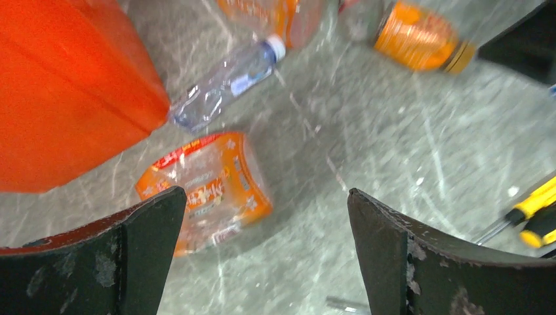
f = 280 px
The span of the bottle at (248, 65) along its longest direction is 17.5 cm.
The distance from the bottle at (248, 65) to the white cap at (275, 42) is 4.8 cm.
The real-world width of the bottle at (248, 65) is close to 5.0 cm.
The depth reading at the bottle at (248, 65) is 36.1 cm.
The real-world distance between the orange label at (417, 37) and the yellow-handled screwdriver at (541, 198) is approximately 22.8 cm.
